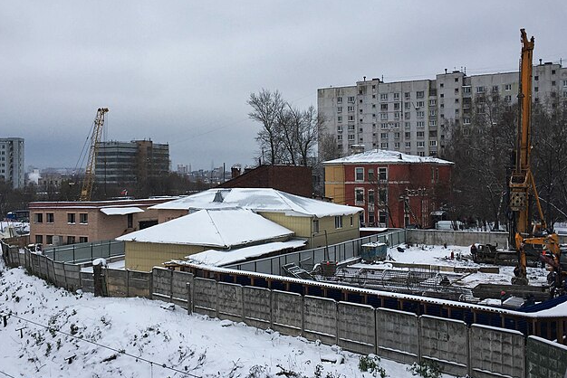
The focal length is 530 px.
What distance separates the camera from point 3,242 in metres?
36.1

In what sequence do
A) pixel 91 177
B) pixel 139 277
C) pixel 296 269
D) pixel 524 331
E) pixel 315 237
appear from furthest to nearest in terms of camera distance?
pixel 91 177, pixel 315 237, pixel 296 269, pixel 139 277, pixel 524 331

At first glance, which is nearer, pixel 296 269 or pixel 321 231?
pixel 296 269

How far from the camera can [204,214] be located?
94.6 feet

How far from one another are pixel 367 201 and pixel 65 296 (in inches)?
1395

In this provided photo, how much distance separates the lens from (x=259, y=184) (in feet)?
141

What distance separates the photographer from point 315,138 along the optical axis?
7101 cm

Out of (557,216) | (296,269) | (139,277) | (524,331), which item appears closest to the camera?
(524,331)

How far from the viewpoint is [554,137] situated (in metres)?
45.8

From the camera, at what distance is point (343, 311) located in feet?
49.2

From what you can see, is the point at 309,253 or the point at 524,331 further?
the point at 309,253

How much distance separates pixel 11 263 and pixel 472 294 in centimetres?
2671

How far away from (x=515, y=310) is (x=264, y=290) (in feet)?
24.1

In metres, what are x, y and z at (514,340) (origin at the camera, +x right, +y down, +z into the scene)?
(5.25, 3.45, 12.21)

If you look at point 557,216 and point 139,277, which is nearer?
point 139,277

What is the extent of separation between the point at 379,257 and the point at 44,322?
19.7 m

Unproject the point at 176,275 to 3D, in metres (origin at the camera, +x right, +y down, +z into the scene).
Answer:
(-4.03, 3.25, 19.75)

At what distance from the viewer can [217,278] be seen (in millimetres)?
19722

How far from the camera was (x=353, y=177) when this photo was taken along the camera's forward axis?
53.9 metres

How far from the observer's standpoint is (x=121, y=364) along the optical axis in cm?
1630

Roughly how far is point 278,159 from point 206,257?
45814 millimetres

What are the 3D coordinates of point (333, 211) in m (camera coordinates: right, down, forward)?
(3.28, 1.46, 34.84)

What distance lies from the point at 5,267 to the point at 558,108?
53.1 meters
